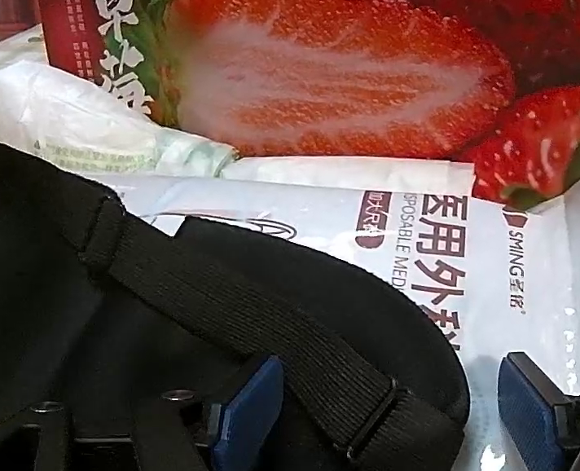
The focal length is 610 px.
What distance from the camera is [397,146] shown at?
0.26 meters

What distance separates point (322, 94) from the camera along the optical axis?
0.844 feet

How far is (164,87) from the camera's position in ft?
0.96

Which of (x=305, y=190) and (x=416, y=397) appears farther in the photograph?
(x=305, y=190)

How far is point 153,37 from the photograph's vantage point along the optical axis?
0.28 meters

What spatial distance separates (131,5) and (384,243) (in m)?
0.18

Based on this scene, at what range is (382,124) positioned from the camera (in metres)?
0.25

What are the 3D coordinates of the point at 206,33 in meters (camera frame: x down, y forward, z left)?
(-0.090, 0.267, 0.040)

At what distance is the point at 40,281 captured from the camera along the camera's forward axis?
0.545ft

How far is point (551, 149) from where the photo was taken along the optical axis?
0.739 feet

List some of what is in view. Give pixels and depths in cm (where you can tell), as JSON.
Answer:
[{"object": "glossy clear-and-white plastic pack", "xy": [551, 259]}, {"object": "matt black cloth eye mask", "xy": [36, 277], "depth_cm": 16.6}, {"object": "box", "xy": [386, 49], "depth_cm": 23.3}]

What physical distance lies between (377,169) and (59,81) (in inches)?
6.42

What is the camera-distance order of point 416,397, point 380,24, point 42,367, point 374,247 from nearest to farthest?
point 416,397 < point 42,367 < point 374,247 < point 380,24

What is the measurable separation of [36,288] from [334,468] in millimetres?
97

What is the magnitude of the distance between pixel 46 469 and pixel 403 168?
18.9 cm

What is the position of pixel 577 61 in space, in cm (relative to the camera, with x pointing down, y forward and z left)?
(-6.5, 20.2, -10.4)

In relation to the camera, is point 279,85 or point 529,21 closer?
point 529,21

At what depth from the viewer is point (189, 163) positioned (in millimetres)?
264
